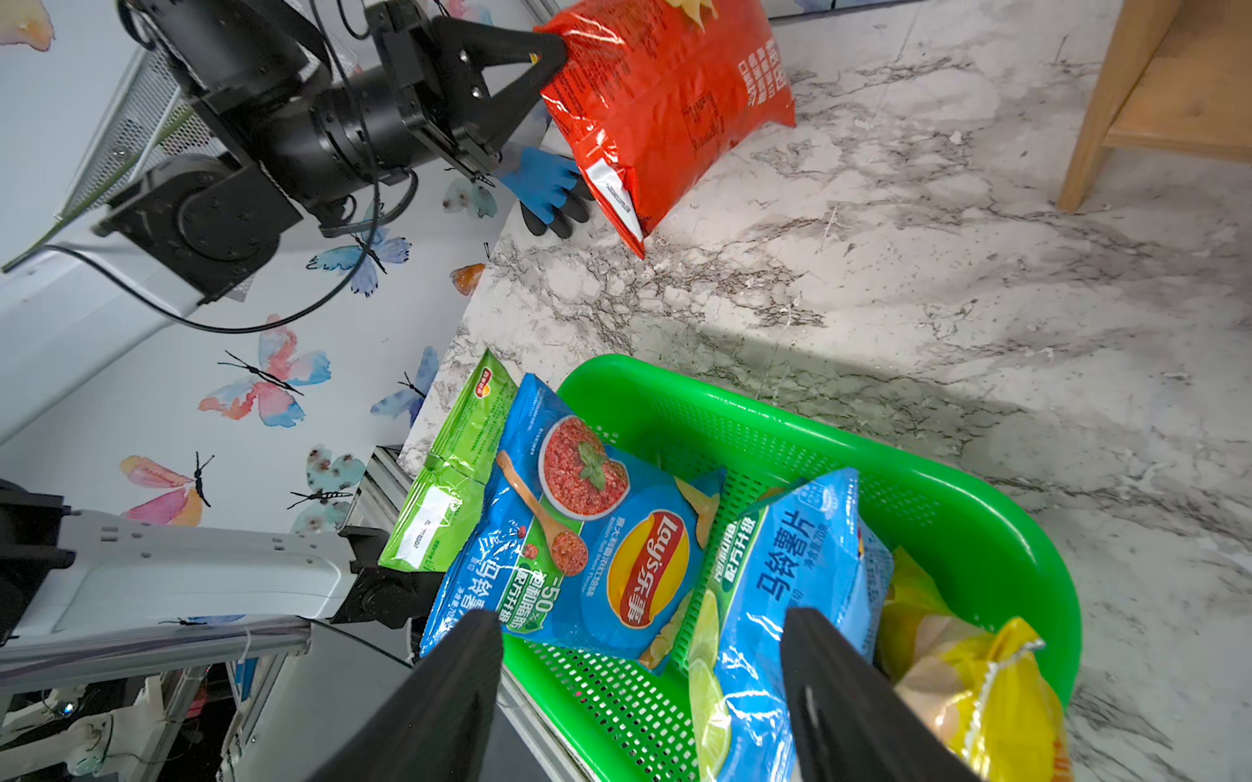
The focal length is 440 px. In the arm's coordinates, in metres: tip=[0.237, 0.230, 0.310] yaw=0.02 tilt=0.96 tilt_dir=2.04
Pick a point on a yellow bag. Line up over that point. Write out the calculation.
Yellow bag: pixel (967, 677)
Spot straight below the gripper: (773, 605)
Error right in the image ≈ 0.063 m
Error up in the image ≈ -0.017 m
Image right, in the arm's axes = (cos(yaw), sin(yaw)) = (cos(0.02), sin(0.02)) = (1.000, 0.020)
Image up, in the arm's axes = (-sin(yaw), cos(yaw)) = (-0.020, 1.000)
Move = error right × image right + error up × image up = 0.063 × (1.000, 0.020) + (-0.017) × (-0.020, 1.000) = (0.063, -0.016) m
Goal = tip + move = (0.237, 0.230) + (0.063, -0.016) = (0.300, 0.214) m
Distance to move = √(0.063² + (-0.016)²) = 0.065 m
Lined up before moving (within 0.02 m)? 0.065 ≥ 0.02, so no
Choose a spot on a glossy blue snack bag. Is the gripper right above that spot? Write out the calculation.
Glossy blue snack bag: pixel (580, 558)
Spot straight below the gripper: (773, 605)
Error right in the image ≈ -0.131 m
Error up in the image ≈ 0.019 m
Image right, in the arm's axes = (cos(yaw), sin(yaw)) = (cos(0.02), sin(0.02)) = (1.000, 0.020)
Image up, in the arm's axes = (-sin(yaw), cos(yaw)) = (-0.020, 1.000)
Move = error right × image right + error up × image up = -0.131 × (1.000, 0.020) + 0.019 × (-0.020, 1.000) = (-0.131, 0.016) m
Goal = tip + move = (0.237, 0.230) + (-0.131, 0.016) = (0.106, 0.246) m
Distance to move = √((-0.131)² + 0.016²) = 0.132 m
Lined up (within 0.02 m)? 0.132 ≥ 0.02, so no
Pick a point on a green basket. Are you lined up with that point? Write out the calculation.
Green basket: pixel (619, 737)
Spot straight below the gripper: (773, 605)
Error right in the image ≈ -0.160 m
Error up in the image ≈ -0.099 m
Image right, in the arm's axes = (cos(yaw), sin(yaw)) = (cos(0.02), sin(0.02)) = (1.000, 0.020)
Image up, in the arm's axes = (-sin(yaw), cos(yaw)) = (-0.020, 1.000)
Move = error right × image right + error up × image up = -0.160 × (1.000, 0.020) + (-0.099) × (-0.020, 1.000) = (-0.158, -0.102) m
Goal = tip + move = (0.237, 0.230) + (-0.158, -0.102) = (0.079, 0.128) m
Distance to move = √((-0.158)² + (-0.102)²) = 0.188 m
Lined up (within 0.02 m)? 0.188 ≥ 0.02, so no
